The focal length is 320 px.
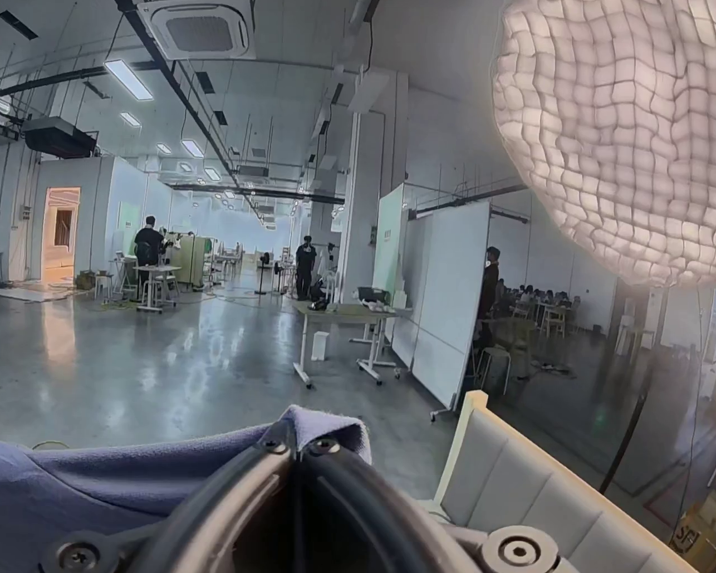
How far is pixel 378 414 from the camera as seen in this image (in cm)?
250.3

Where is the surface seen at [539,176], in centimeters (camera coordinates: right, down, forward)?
(50.4, -29.2, 75.4)

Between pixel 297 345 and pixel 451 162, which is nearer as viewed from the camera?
pixel 297 345

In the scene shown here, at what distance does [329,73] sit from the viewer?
17.332ft

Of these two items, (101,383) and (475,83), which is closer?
(101,383)

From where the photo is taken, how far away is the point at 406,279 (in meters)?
4.003

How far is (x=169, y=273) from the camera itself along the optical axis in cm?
536.6

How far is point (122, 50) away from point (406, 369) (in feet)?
18.892

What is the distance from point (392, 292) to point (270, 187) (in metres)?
4.658

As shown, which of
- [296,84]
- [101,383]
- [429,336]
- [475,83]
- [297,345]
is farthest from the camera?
[296,84]

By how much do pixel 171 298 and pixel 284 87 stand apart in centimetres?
489.1

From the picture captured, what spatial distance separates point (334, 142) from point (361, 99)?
2.621m

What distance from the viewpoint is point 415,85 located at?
5615 millimetres

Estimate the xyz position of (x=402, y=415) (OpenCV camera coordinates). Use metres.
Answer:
(0.408, 1.078, 2.545)

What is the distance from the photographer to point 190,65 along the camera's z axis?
14.843 ft

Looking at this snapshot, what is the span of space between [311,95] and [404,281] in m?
4.651

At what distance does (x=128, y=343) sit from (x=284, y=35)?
525.0 cm

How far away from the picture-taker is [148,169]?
19.886 feet

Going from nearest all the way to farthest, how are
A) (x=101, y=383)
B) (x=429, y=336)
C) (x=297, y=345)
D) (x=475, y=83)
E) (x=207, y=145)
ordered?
(x=101, y=383)
(x=429, y=336)
(x=297, y=345)
(x=475, y=83)
(x=207, y=145)

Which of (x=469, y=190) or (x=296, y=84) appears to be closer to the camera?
(x=296, y=84)

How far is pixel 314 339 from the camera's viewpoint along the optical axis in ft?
11.694

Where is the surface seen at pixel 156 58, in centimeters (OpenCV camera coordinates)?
(-238.6, -298.4, 277.2)

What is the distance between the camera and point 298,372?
3004 millimetres
